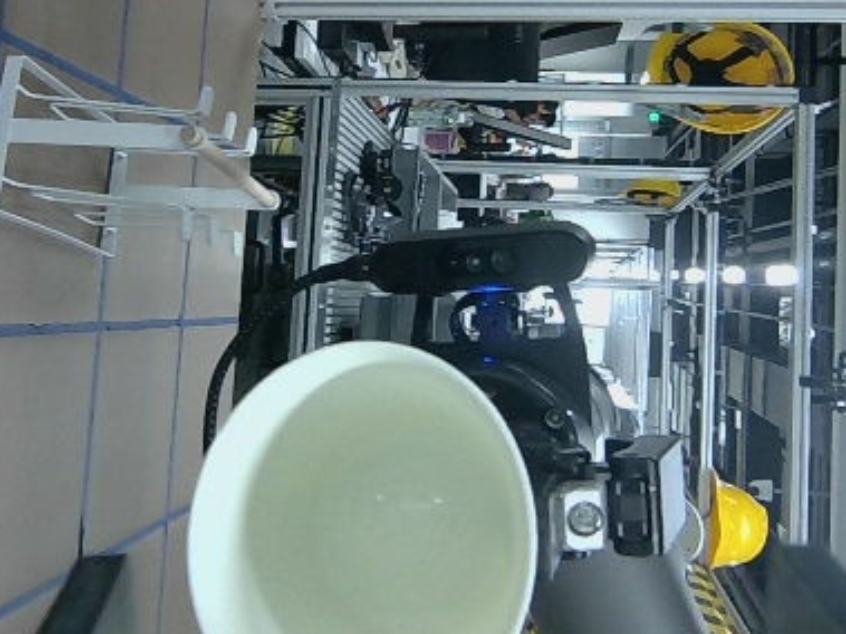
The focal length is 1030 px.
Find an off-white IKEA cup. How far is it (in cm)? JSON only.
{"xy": [362, 552], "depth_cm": 27.0}
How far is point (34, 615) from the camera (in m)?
0.933
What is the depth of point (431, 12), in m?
1.476
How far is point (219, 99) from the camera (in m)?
1.376
